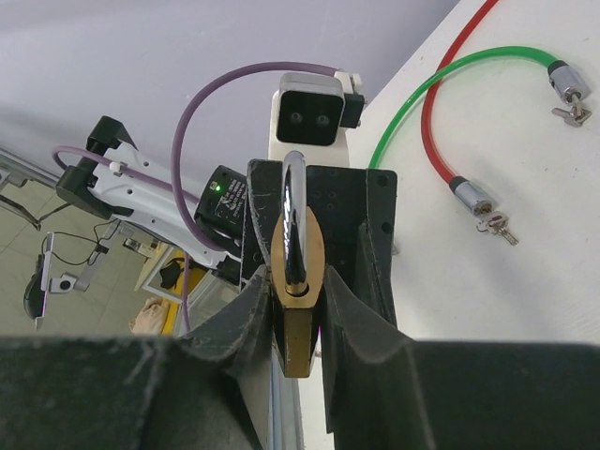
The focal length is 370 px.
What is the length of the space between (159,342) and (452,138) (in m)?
0.53

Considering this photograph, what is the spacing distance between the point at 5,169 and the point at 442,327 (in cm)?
99.8

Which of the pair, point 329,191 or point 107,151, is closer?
point 329,191

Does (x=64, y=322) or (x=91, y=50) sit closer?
(x=91, y=50)

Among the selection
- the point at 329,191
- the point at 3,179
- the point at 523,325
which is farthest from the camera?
the point at 3,179

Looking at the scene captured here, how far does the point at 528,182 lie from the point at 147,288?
2.74 meters

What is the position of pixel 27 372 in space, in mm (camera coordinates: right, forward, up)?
(-24, 32, -13)

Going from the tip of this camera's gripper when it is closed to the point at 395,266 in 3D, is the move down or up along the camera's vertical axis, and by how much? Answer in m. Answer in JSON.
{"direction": "down", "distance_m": 0.032}

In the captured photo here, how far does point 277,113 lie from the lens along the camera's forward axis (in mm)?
241

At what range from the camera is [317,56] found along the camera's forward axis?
785mm

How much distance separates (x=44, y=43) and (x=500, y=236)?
2.927ft

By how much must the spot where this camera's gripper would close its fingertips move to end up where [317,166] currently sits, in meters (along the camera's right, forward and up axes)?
(0.012, 0.088, 0.057)

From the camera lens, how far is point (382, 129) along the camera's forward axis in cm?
66.6

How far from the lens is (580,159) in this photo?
33.3 cm

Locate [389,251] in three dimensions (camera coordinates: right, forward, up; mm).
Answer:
(50, 209, -14)

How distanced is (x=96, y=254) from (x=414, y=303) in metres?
0.85

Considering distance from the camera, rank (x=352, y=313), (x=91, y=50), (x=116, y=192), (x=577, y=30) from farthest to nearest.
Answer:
1. (x=91, y=50)
2. (x=577, y=30)
3. (x=116, y=192)
4. (x=352, y=313)

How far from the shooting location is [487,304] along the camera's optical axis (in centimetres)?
33.8

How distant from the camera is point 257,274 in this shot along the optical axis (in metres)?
0.13

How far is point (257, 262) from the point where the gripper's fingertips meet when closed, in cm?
8.2

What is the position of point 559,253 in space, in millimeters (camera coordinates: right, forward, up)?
(219, 307, -22)

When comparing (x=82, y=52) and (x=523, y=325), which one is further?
(x=82, y=52)

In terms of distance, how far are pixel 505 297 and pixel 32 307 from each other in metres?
0.85

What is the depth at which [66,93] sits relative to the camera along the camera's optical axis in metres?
0.79

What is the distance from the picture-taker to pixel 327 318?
0.291 ft

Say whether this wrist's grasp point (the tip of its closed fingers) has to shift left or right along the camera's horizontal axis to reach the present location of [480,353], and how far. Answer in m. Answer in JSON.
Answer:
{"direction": "right", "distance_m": 0.018}

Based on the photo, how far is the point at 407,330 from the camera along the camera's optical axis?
0.40m
